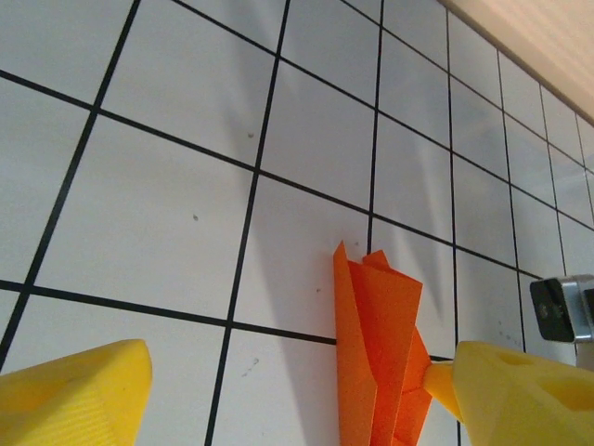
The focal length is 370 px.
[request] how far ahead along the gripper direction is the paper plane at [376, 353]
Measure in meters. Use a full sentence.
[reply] Only counting the approach direction, the paper plane at [376, 353] is forward of the fingertip plane by 0.096 m.
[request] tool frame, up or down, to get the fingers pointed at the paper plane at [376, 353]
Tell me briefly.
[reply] Move down.
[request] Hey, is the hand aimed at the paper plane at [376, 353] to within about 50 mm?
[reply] no
